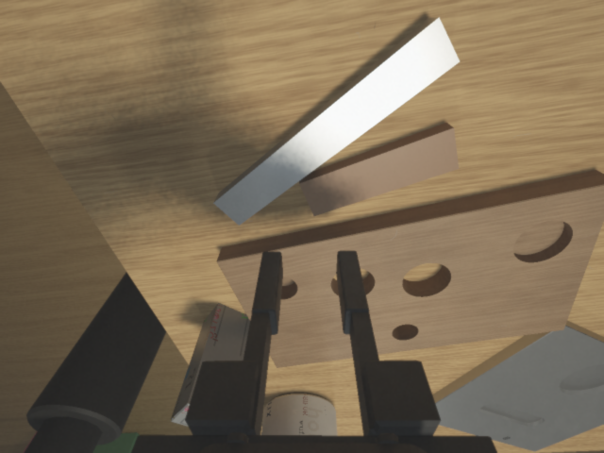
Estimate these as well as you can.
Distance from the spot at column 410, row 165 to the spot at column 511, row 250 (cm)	8
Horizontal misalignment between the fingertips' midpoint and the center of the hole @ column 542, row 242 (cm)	13
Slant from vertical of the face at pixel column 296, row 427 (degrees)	0
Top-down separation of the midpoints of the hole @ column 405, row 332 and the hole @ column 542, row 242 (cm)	10
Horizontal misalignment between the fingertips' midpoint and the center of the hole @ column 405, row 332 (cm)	12
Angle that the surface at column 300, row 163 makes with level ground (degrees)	0
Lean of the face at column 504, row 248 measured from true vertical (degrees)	90
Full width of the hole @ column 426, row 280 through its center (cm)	3
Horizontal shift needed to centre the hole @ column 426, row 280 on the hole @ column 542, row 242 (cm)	7
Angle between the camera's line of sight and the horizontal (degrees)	55
